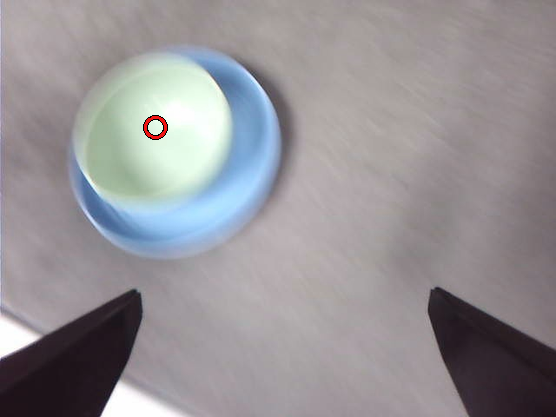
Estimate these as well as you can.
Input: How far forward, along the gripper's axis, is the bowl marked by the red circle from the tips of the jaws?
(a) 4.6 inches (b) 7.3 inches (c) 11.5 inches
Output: c
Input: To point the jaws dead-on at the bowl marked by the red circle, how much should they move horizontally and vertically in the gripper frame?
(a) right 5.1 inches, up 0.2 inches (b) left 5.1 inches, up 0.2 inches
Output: b
